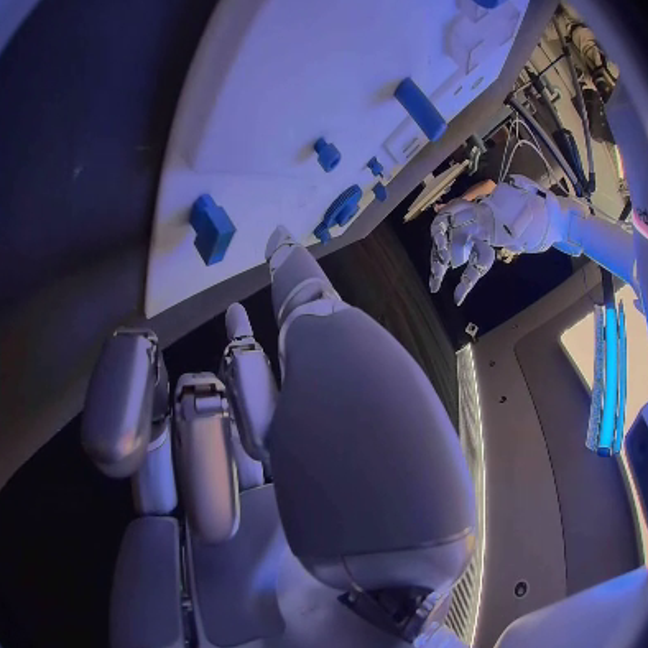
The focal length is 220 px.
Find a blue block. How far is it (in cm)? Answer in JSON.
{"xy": [211, 226], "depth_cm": 9.4}
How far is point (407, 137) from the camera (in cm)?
19.9
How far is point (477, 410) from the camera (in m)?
1.740
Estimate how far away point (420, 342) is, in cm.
163.2
